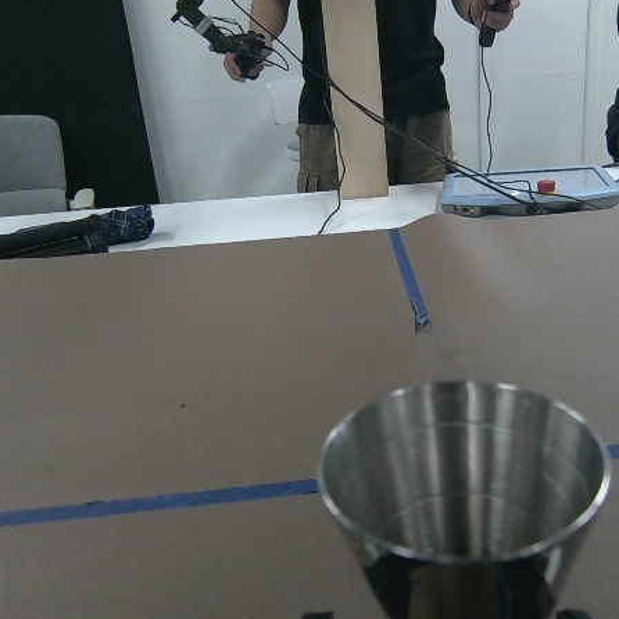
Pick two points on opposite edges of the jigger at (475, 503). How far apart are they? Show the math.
Physical size ≈ 4.9 cm
Endpoints: (325, 503), (601, 503)
Size in pixels = 601 − 325 = 276 px
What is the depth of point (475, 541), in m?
0.147
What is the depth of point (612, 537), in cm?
24.7
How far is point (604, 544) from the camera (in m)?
0.244
